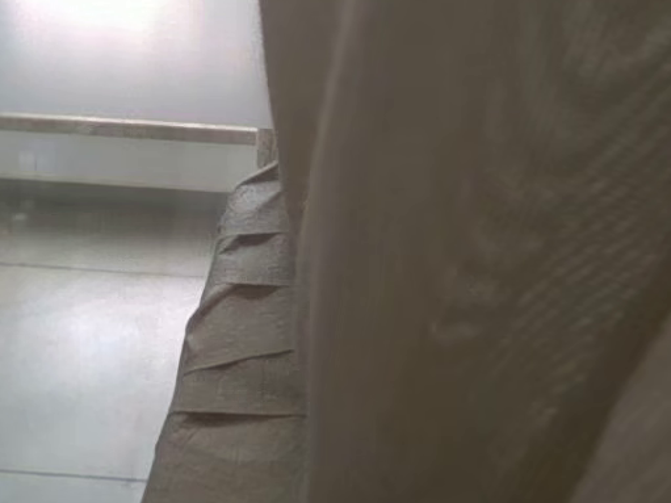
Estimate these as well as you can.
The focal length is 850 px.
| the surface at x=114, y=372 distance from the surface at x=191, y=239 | 0.43m |
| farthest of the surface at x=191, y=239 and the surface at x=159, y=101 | The surface at x=191, y=239 |
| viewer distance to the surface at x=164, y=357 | 1.74m |
